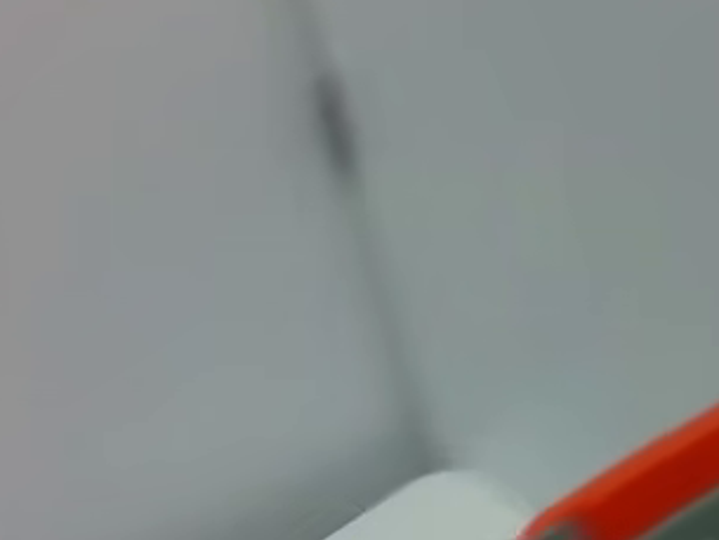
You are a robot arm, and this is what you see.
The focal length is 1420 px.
<question>Is point column 609, row 331 set back farther from the camera than point column 60, row 479?</question>
<answer>No</answer>
